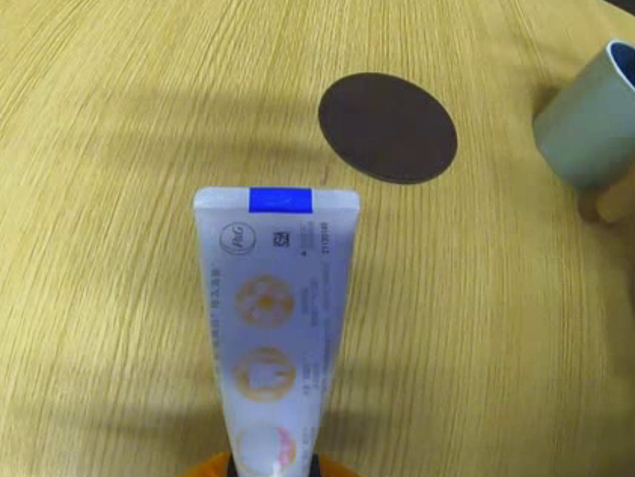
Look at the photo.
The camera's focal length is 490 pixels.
Of the point at x=154, y=273 and the point at x=454, y=136, the one with the larger depth is the point at x=454, y=136.
The distance between the lens and the point at x=581, y=103 is 29.4 centimetres.
From the lens, the point at x=46, y=97 is about 26.8 centimetres away.
The point at x=86, y=177 has a depth from the camera of 24.9 centimetres.
In this photo, of the point at x=595, y=452 and the point at x=595, y=97, the one closer to the camera is the point at x=595, y=452.
